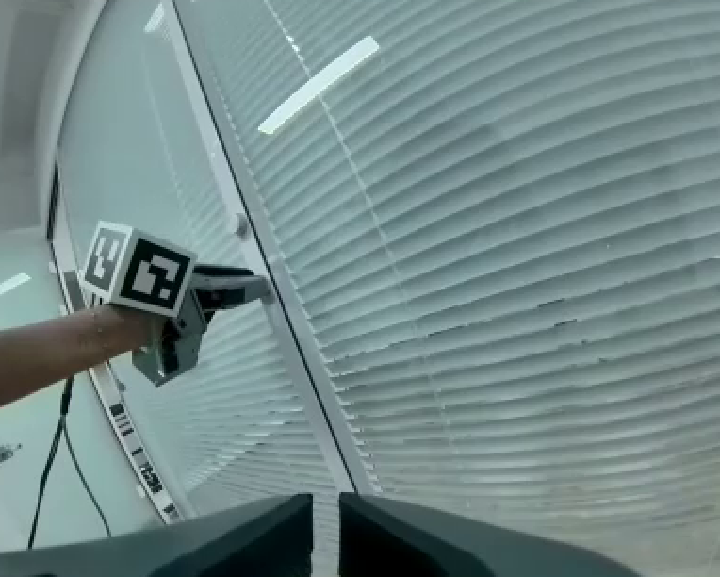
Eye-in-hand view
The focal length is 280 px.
Q1. Need depth of the spot at <325, 98> from the camera.
A1. That's 348 mm.

Q2. Camera-to-spot at <521, 436> range?
A2. Close to 276 mm.

Q3. What is the depth value of the spot at <379, 474>?
A3. 366 mm or so.

Q4. Judging from the image, how far is the spot at <255, 461> from the spot at <521, 436>?
A4. ~527 mm

Q5. farther from camera: the spot at <528, 349> or the spot at <114, 317>?
A5. The spot at <528, 349> sits farther back.

